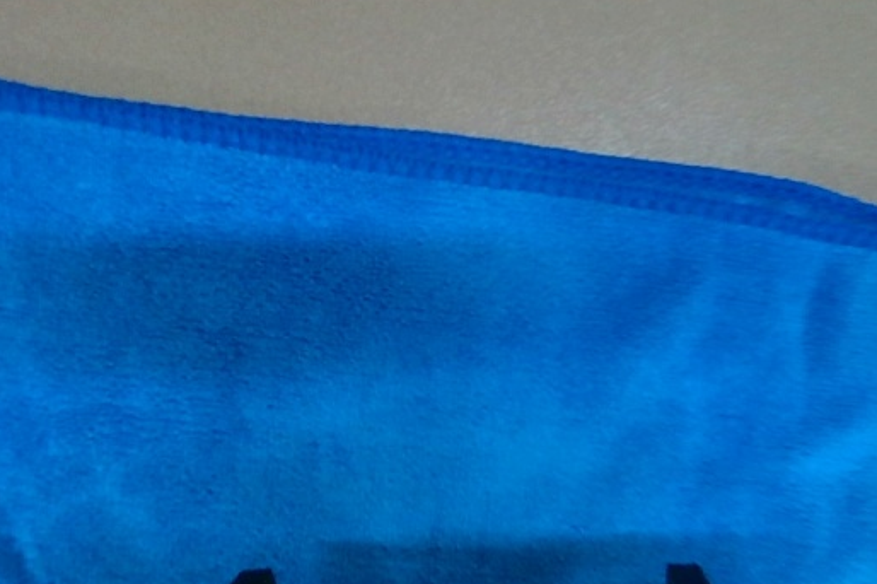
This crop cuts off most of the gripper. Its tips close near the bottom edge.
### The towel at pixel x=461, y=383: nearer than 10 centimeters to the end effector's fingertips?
yes

